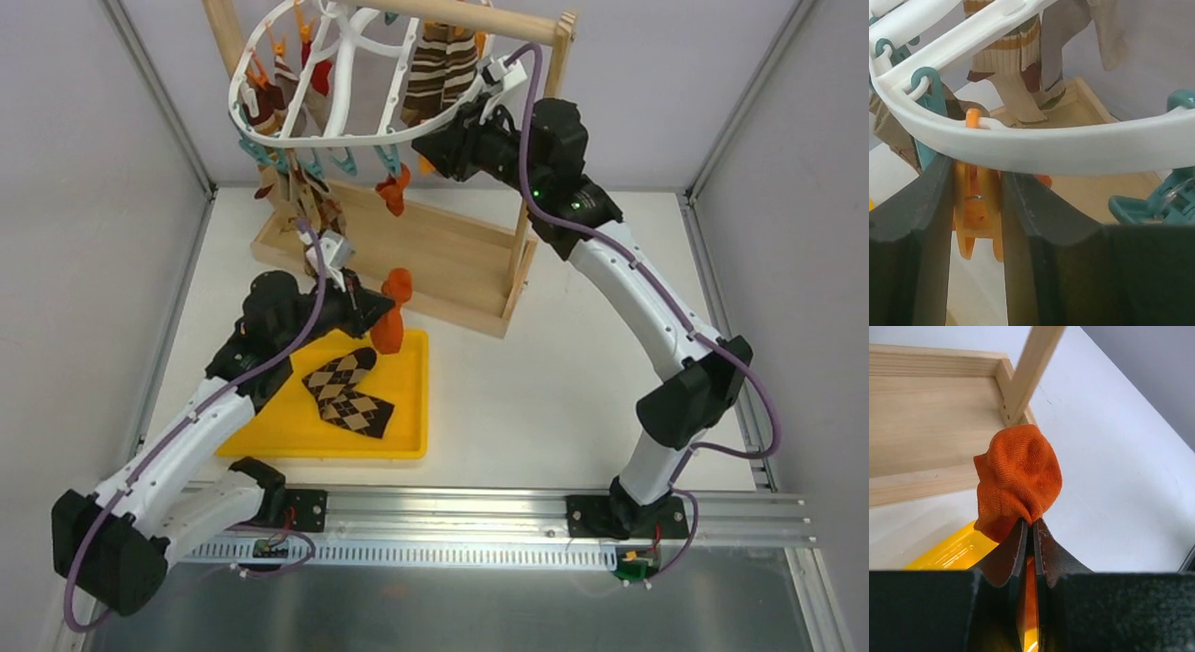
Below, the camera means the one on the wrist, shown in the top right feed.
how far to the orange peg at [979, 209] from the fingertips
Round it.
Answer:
2 cm
